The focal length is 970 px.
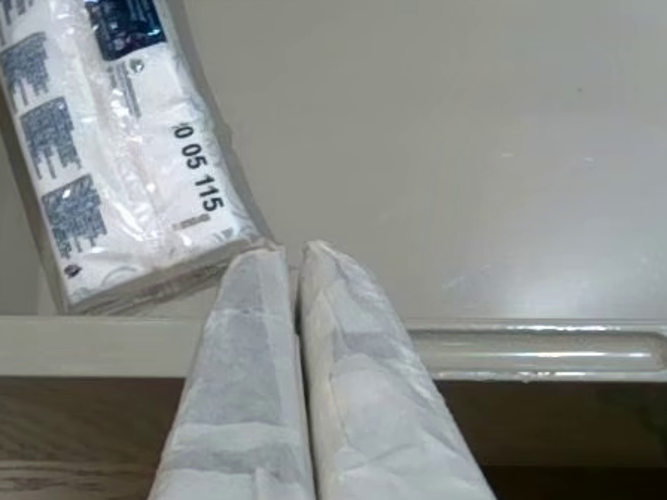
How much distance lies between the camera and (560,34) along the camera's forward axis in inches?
22.77

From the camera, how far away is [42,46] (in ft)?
1.68

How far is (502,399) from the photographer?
1.076 ft

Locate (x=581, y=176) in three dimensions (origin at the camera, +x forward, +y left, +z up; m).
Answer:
(0.551, -0.132, 0.039)

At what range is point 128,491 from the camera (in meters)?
0.86

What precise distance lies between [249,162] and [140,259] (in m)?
0.09

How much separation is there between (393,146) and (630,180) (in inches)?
5.00

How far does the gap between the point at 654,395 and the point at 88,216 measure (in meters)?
0.28

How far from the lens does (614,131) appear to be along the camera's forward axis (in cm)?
56.2

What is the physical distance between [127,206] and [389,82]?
169 millimetres

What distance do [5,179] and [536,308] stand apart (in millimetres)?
293

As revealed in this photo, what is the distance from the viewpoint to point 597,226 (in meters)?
0.54

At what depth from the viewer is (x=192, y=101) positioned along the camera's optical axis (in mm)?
515

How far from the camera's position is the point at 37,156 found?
49.5 centimetres

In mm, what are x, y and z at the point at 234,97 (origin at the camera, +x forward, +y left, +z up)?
(553, 55, 85)

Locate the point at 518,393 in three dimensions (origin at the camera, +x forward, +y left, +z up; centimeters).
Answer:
(32.2, -5.9, -4.7)

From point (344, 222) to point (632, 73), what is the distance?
0.597 feet

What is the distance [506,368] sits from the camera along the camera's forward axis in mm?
298
